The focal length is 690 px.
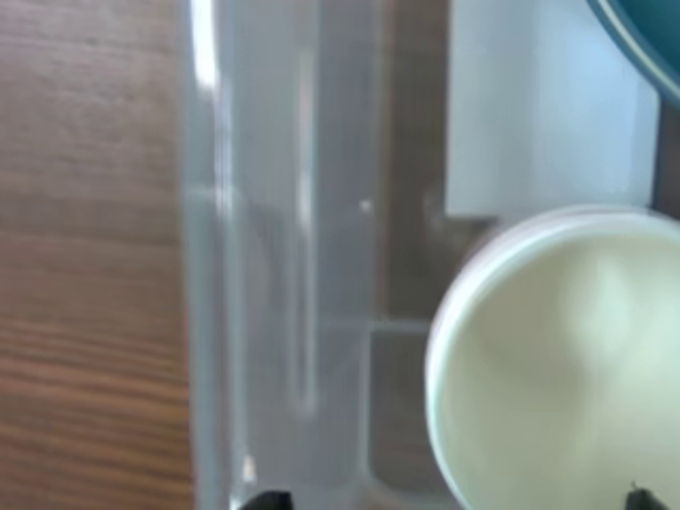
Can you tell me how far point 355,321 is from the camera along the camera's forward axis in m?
0.253

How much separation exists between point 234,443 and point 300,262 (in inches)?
2.99

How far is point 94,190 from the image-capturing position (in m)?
0.257

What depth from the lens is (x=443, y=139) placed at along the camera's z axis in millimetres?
235

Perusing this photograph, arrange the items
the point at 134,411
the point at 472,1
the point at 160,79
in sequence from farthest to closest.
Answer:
the point at 134,411, the point at 160,79, the point at 472,1

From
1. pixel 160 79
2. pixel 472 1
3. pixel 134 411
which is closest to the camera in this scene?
pixel 472 1

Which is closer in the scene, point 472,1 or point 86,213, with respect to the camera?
point 472,1

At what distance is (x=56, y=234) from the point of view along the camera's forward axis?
0.263 metres

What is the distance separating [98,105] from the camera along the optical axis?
251 mm

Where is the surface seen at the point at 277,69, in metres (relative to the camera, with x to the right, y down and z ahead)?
(-0.020, -0.062, 0.239)

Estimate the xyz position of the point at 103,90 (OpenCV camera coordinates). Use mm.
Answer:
(-77, -55, 249)

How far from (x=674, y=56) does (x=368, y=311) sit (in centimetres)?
13.3

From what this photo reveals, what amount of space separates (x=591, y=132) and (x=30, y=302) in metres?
0.208

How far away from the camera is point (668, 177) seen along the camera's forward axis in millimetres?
225

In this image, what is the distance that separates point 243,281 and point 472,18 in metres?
0.121

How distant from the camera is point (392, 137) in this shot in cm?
23.8

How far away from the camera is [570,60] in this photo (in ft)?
0.732

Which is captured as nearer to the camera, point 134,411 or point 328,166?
point 328,166

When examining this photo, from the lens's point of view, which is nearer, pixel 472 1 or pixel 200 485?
pixel 472 1

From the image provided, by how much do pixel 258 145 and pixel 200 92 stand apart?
2.5cm

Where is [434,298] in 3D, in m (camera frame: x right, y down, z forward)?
(0.035, 0.016, 0.247)

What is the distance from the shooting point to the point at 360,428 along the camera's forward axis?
0.860 ft

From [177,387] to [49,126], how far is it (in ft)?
0.331
